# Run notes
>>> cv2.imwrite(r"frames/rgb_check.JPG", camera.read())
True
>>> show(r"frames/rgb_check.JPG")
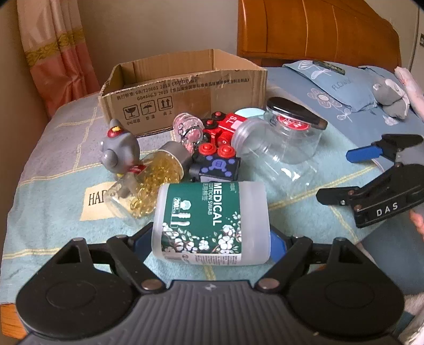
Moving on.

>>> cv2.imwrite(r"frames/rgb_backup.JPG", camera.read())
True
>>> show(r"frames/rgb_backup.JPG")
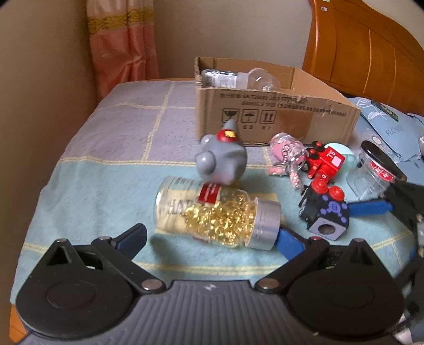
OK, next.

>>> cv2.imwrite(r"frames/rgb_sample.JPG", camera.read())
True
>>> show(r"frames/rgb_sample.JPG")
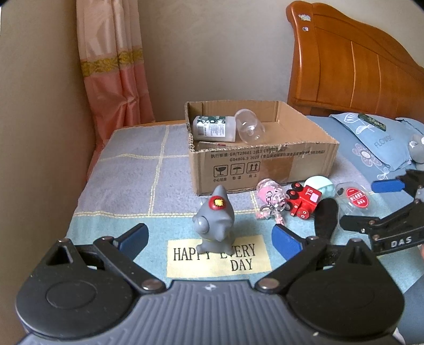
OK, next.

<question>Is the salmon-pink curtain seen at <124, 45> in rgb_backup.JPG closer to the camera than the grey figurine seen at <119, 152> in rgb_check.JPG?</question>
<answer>no</answer>
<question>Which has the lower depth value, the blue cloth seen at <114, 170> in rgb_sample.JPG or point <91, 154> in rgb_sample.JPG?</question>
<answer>blue cloth seen at <114, 170> in rgb_sample.JPG</answer>
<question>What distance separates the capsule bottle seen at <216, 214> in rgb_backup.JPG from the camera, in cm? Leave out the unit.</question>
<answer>13.4</answer>
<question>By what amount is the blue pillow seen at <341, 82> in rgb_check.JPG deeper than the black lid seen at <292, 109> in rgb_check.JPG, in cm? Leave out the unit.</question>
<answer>39.9</answer>
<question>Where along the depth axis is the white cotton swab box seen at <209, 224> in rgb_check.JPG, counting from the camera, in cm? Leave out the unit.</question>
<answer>12.7</answer>
